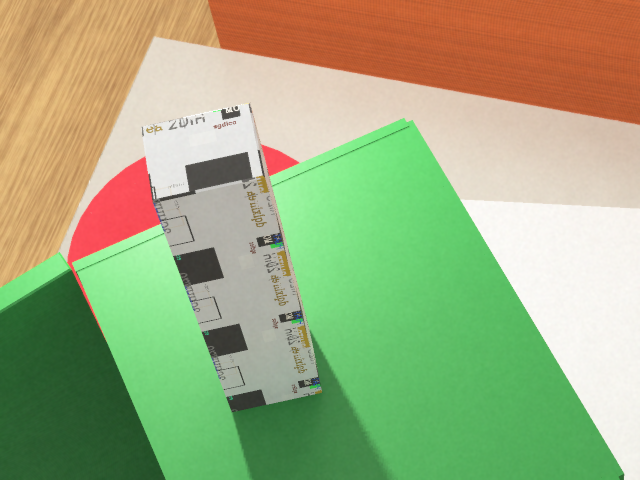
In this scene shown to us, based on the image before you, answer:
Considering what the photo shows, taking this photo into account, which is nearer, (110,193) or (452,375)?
(452,375)

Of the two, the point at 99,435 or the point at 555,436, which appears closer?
the point at 555,436

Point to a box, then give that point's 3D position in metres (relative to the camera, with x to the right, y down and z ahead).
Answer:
(232, 253), at (-0.037, 0.006, 0.722)

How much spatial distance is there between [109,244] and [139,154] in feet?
0.298

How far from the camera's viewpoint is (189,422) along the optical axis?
846 millimetres

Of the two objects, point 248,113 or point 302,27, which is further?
point 302,27

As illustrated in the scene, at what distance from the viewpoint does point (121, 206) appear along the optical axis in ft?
4.219

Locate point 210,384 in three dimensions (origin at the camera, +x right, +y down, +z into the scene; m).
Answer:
(-0.055, 0.073, 0.856)

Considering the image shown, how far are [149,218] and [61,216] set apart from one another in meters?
0.858

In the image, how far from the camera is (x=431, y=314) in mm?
862

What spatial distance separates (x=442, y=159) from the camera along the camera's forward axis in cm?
129.2

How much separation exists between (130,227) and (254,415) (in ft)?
1.518

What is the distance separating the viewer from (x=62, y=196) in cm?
213.9

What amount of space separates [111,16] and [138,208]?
104.3cm

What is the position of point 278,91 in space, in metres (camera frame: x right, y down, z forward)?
(-0.033, -0.118, 1.344)

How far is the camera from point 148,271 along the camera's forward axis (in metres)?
0.895

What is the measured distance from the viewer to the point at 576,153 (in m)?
1.280

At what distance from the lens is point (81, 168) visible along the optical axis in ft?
7.080
